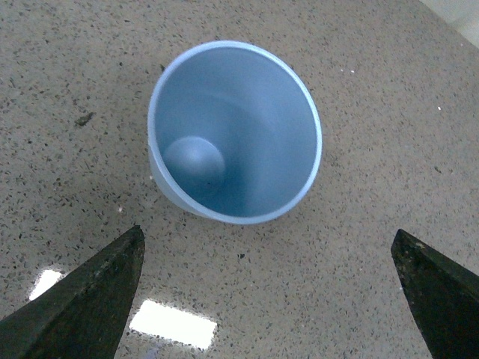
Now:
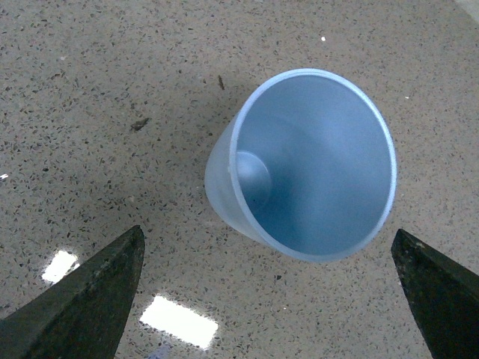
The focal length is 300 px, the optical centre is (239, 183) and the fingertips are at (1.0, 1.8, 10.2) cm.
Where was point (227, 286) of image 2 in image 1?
[190, 269]
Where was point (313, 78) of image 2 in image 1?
[229, 50]
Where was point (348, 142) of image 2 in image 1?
[278, 111]
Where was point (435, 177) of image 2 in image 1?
[387, 145]
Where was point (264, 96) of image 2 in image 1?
[183, 72]
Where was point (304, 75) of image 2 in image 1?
[219, 48]
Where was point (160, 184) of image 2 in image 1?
[112, 176]
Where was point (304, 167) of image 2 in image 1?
[248, 142]
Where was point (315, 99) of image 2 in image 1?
[238, 72]
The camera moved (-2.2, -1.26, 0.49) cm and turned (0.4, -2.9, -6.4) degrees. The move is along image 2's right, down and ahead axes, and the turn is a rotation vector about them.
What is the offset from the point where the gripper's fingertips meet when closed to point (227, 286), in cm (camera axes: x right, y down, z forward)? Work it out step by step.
Same point in image 1: (190, 269)
Lens distortion: small
Corrected for the turn = (190, 269) rotated by (-0.4, 2.9, 6.4) degrees = (196, 265)
Parallax in x = 196 - 227 = -31 px
Pixels from centre = 196 - 239 = -43 px
Depth = (focal length * move right - pixels from centre * move ahead) / parallax = (300 * (-2.2) - (-43) * 0.49) / (-31) = (-660 - (-21.07)) / (-31) = -638.93 / (-31) = 20.6 cm
Right of the camera = (x - centre x) * depth / focal length = (227 - 239) * 20.6 / 300 = -0.8 cm
Down from the camera = (y - centre y) * depth / focal length = (286 - 183) * 20.6 / 300 = 7.1 cm
Offset = (right, down, depth) - fingertips = (-0.8, 7.1, 20.6) - (1.0, 1.8, 10.2) = (-1.8, 5.3, 10.4) cm
Is that point where the fingertips would close? no
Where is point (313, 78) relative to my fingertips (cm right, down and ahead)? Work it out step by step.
Same point in image 1: (229, 50)
Lens distortion: small
Corrected for the turn = (229, 50) rotated by (-0.4, 2.9, 6.4) degrees = (259, 53)
Parallax in x = 259 - 313 = -54 px
Pixels from centre = 259 - 239 = 20 px
Depth = (focal length * move right - pixels from centre * move ahead) / parallax = (300 * (-2.2) - 20 * 0.49) / (-54) = (-660 - 9.8) / (-54) = -669.8 / (-54) = 12.4 cm
Right of the camera = (x - centre x) * depth / focal length = (313 - 239) * 12.4 / 300 = 3.1 cm
Down from the camera = (y - centre y) * depth / focal length = (78 - 183) * 12.4 / 300 = -4.3 cm
Offset = (right, down, depth) - fingertips = (3.1, -4.3, 12.4) - (1.0, 1.8, 10.2) = (2.1, -6.1, 2.2) cm
Is that point where the fingertips would close? no
